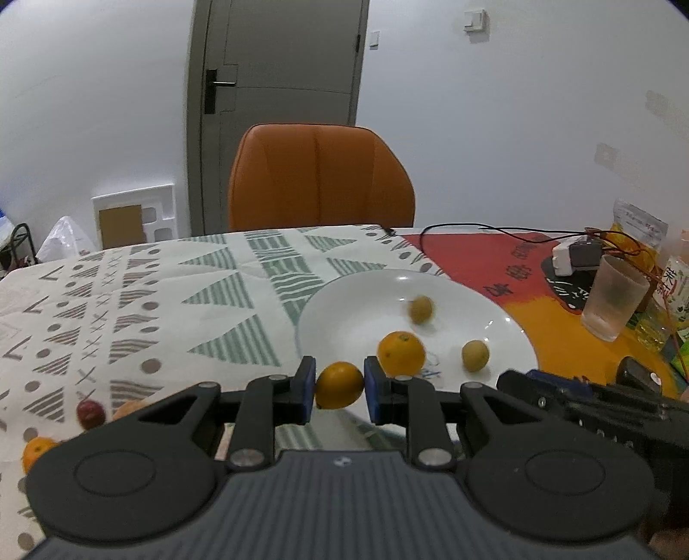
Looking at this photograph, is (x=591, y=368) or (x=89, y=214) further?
(x=89, y=214)

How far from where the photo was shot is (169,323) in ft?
0.917

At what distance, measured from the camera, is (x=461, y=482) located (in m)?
0.051

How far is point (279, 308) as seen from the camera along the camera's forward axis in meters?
0.322

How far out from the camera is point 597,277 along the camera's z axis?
1.125 ft

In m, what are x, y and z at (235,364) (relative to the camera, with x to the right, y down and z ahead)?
(-0.088, 0.063, 0.250)

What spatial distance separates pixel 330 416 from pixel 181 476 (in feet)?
0.596

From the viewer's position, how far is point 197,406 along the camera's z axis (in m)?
0.079

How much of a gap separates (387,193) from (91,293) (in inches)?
27.45

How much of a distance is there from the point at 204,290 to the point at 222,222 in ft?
4.640

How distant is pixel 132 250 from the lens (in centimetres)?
40.5

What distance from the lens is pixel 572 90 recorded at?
53.7 centimetres

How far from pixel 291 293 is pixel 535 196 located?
0.768 m

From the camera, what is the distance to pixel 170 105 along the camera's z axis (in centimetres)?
119.6

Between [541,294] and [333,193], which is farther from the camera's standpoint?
[333,193]

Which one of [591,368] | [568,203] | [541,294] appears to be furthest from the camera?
[568,203]

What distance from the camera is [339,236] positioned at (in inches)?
19.68

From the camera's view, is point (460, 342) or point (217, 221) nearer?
point (460, 342)

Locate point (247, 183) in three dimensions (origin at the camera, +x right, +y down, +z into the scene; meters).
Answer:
(-0.194, -0.215, 0.618)

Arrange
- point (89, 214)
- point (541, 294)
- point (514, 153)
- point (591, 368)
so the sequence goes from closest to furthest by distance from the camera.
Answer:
point (591, 368) < point (541, 294) < point (514, 153) < point (89, 214)

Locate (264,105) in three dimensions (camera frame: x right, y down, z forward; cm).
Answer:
(-38.8, -91.5, 138.8)

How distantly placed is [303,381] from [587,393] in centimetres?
14.6

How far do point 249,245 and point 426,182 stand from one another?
959 mm
